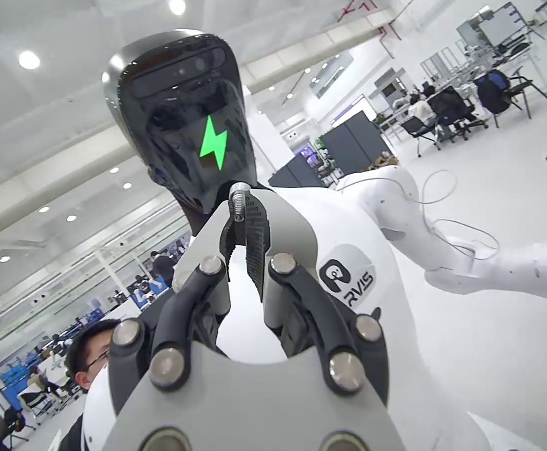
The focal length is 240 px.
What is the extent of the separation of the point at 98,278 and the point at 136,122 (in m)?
6.471

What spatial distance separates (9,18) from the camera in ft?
5.910

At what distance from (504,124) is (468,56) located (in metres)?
2.338

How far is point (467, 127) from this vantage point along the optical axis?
11.156ft

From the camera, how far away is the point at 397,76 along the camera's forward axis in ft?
18.628

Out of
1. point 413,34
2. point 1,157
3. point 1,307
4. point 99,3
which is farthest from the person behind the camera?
point 413,34

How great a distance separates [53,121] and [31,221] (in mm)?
2111

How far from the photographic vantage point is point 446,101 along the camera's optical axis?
3150 millimetres

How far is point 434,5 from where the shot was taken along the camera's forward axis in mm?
4817

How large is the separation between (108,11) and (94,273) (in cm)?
508.8

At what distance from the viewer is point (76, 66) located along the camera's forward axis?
2730mm

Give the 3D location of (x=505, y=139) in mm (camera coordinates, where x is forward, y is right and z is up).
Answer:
(2879, 2919, 1068)

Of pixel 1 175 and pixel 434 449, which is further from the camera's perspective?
pixel 1 175

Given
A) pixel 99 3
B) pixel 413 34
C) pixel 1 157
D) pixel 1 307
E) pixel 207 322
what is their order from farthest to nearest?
pixel 413 34 > pixel 1 307 > pixel 1 157 > pixel 99 3 > pixel 207 322

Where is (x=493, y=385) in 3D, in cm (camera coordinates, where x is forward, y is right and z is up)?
(105.2, 97.0, -71.1)

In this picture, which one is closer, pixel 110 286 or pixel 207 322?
pixel 207 322

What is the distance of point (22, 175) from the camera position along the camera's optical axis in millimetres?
3265

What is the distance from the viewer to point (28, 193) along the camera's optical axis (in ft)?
10.686

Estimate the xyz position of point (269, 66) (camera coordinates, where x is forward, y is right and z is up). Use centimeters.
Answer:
(482.9, -14.0, 342.1)

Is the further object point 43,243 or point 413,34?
point 413,34

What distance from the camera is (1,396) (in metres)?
3.608

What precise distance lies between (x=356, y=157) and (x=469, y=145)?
1.635 meters

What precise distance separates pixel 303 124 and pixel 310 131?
0.298 meters
